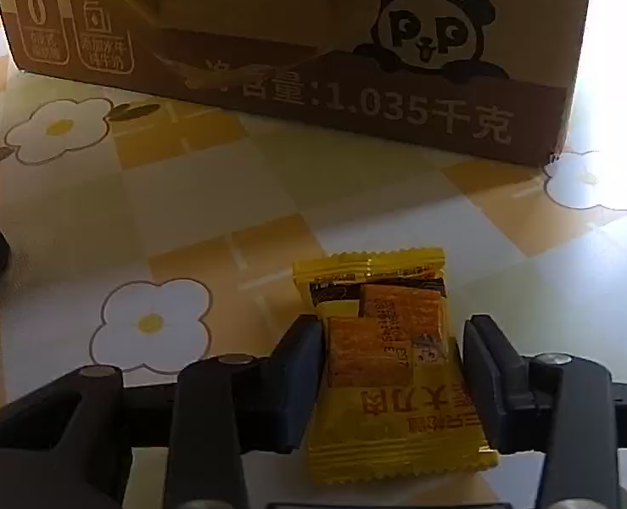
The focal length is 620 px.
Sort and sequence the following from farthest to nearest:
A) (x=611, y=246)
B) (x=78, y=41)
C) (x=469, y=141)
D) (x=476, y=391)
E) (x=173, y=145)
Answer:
(x=78, y=41) > (x=173, y=145) > (x=469, y=141) > (x=611, y=246) > (x=476, y=391)

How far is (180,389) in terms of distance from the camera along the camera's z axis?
0.298ft

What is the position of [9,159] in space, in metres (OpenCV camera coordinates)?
(-0.137, -0.039, 0.260)

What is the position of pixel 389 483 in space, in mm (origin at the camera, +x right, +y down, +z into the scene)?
(15, 50, 130)

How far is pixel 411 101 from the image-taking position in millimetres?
227

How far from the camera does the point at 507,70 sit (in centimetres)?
20.2

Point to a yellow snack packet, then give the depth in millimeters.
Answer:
[387, 363], 131 millimeters

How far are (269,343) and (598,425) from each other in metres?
0.115

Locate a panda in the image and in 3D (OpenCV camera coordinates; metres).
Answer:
(433, 28), at (0.040, -0.076, 0.202)

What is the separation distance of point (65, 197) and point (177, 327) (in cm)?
8.8

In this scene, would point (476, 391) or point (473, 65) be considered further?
point (473, 65)

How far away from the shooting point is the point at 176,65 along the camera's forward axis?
259mm

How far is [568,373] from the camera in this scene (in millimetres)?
90

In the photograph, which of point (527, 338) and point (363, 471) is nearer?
point (363, 471)

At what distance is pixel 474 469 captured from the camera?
0.126 m

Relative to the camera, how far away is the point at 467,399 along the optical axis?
12.8 cm

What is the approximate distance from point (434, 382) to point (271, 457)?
0.132 feet

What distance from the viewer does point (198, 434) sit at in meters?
0.078

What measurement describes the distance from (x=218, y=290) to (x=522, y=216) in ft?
0.340
